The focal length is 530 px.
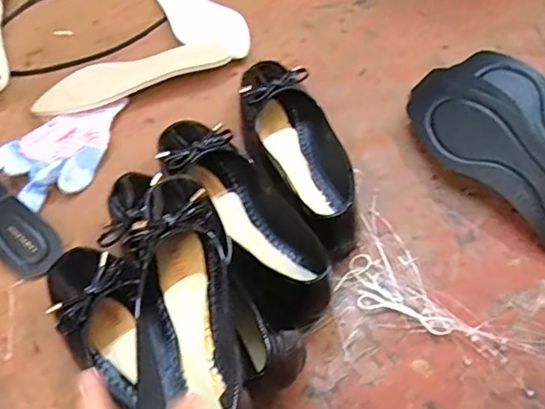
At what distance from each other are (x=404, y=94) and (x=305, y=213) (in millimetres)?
220

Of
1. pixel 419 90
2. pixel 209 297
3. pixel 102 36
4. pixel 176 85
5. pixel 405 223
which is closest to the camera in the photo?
pixel 209 297

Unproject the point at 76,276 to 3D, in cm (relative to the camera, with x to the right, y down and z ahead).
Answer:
(-18.0, 6.6, 48.9)

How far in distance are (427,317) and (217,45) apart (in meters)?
0.404

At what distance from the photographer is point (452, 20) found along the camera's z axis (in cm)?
65.1

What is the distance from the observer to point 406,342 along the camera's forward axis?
0.440 meters

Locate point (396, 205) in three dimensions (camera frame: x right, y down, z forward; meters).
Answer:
(0.122, 0.001, 0.515)

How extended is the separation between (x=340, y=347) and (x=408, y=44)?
0.381m

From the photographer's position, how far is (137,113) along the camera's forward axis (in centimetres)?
59.8

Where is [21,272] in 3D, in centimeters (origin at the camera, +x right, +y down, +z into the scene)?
(-23.5, 6.4, 49.9)

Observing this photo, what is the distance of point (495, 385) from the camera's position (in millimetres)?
420

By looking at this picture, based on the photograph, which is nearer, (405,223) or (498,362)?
(498,362)

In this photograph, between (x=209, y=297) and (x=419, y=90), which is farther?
(x=419, y=90)

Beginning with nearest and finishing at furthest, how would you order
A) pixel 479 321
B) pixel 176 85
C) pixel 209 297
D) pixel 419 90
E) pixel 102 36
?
pixel 209 297 < pixel 479 321 < pixel 419 90 < pixel 176 85 < pixel 102 36

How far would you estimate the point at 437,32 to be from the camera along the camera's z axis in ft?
2.103

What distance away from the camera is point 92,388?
29.5 centimetres

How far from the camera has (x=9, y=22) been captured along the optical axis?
2.369ft

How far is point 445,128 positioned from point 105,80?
0.393 metres

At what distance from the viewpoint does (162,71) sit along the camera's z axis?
628 mm

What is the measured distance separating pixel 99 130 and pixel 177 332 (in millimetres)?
282

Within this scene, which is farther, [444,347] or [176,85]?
[176,85]

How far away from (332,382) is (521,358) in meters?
0.156

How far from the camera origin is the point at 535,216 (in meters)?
0.473
